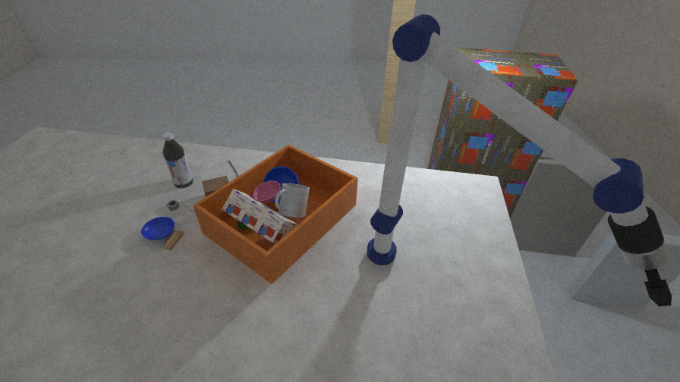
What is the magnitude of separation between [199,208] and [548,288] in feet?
6.26

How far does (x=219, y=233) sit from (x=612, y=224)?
911 mm

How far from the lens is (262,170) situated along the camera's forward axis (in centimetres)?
120.6

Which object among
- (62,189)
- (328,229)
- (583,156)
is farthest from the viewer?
(62,189)

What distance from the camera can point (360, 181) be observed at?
4.331 feet

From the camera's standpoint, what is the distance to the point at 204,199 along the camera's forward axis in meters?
1.05

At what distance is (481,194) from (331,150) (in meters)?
1.81

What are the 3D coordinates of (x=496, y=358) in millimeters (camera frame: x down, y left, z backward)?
(393, -368, -844)

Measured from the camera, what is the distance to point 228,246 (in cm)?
103.2

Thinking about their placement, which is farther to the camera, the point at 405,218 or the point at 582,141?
the point at 405,218

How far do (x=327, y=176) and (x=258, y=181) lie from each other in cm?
23.3

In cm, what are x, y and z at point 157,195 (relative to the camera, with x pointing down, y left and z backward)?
(1.7, 62.7, -123.5)

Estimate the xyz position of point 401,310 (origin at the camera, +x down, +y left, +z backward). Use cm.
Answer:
(30.9, -15.8, -93.1)

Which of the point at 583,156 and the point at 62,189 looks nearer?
the point at 583,156

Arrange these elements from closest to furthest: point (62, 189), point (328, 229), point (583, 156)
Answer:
point (583, 156) < point (328, 229) < point (62, 189)

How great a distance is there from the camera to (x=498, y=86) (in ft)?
2.00

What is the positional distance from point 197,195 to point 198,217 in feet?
0.67

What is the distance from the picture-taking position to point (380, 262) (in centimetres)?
102.5

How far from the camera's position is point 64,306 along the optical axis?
0.92 metres

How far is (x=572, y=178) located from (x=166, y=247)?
1.87 meters

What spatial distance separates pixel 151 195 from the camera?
1.24m

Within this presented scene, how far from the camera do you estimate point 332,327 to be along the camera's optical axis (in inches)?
35.06
